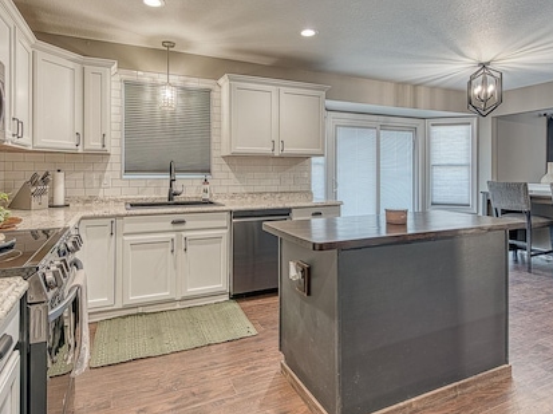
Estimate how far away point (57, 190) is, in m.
3.084
